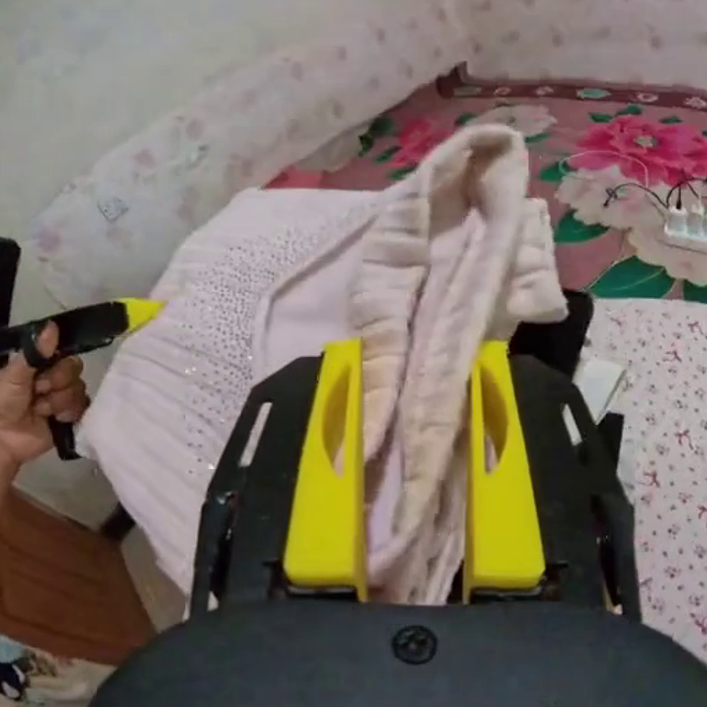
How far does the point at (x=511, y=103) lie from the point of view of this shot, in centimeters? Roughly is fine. 158 cm
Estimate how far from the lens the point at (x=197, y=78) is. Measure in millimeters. 1362 mm
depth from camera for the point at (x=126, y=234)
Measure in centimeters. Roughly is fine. 150 cm
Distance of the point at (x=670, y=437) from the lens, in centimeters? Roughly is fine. 38 cm
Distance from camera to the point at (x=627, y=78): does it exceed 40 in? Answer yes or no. yes
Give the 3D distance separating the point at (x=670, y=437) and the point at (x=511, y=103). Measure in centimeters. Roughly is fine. 185 cm
